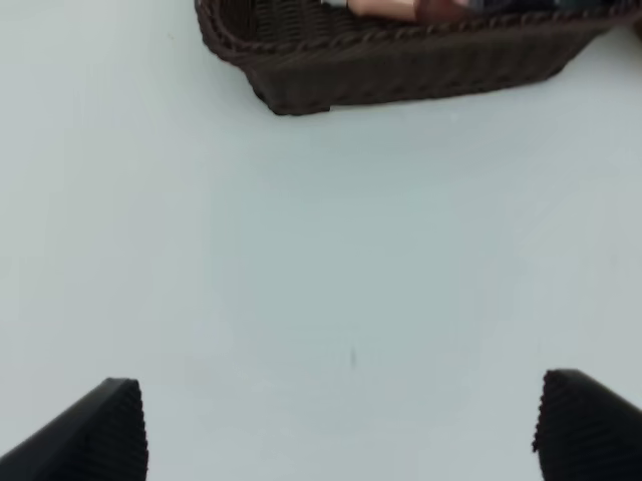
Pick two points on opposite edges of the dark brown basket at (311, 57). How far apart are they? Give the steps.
Physical size ≈ 25.4 cm
Edges: (220, 57), (574, 57)
Size in pixels = 574 − 220 = 354 px
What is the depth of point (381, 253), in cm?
43.3
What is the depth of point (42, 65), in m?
0.492
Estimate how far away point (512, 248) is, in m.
0.434
